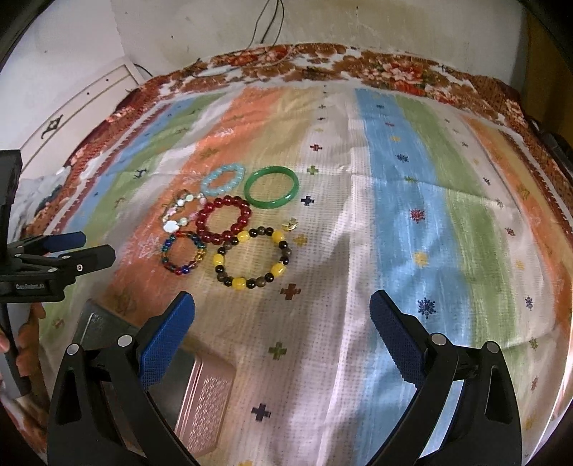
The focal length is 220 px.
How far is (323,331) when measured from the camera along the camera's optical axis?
0.17 m

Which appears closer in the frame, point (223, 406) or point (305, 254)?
point (223, 406)

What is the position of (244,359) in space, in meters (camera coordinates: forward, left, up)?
(0.166, 0.035, -0.108)

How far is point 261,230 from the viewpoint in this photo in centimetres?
24.2

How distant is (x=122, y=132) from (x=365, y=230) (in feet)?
2.62

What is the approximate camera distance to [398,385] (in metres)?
0.14

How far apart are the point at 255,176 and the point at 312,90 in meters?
0.37

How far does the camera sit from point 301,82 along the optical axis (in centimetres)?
54.0

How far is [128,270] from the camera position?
9.02 inches

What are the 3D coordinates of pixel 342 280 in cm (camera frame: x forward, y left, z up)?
(20.1, -5.3, -4.3)

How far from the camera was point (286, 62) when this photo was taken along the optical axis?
2.101 ft

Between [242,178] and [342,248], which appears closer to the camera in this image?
[342,248]

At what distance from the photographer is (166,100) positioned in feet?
2.08

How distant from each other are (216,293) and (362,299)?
14.1cm

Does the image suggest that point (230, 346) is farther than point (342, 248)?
No

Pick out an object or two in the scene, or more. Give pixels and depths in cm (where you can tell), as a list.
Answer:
- hanging cable (273, 18)
- tin (206, 398): 10.9 cm
- wall (358, 21)
- small gold charm (291, 224): 24.6 cm

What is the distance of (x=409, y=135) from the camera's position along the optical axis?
34.1 cm

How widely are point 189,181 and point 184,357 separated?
0.28m
